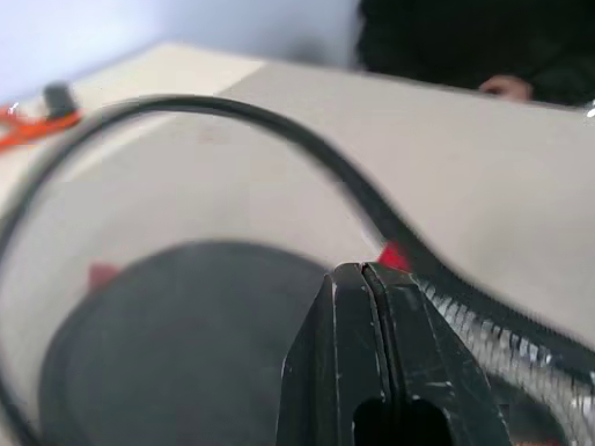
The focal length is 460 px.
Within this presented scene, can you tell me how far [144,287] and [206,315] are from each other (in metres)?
0.043

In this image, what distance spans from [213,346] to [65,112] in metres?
0.392

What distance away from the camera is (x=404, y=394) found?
59 mm

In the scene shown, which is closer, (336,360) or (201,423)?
(336,360)

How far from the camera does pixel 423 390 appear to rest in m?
0.059

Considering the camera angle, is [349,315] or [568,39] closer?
[349,315]

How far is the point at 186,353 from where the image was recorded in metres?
0.228

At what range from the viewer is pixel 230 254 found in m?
0.279

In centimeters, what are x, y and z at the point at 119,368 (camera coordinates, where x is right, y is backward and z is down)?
(-8.5, -22.1, 7.0)

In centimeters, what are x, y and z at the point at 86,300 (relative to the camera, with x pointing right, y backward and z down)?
(-11.6, -25.5, 4.3)

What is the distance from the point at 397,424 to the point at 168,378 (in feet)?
0.593

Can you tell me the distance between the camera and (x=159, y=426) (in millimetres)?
198

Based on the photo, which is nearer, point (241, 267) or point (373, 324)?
point (373, 324)

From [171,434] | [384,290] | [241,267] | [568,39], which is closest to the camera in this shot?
[384,290]

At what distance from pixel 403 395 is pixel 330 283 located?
26 mm

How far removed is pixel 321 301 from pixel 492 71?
880 mm

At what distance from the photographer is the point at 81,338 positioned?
0.768 feet

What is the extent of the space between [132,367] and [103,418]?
0.088 feet

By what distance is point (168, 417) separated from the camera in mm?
201

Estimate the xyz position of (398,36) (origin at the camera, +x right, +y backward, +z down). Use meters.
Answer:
(0.190, -0.856, -0.349)

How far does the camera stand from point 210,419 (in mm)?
200

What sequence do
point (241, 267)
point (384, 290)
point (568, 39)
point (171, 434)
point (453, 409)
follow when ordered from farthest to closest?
point (568, 39) > point (241, 267) > point (171, 434) > point (384, 290) > point (453, 409)

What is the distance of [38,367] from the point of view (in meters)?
0.253
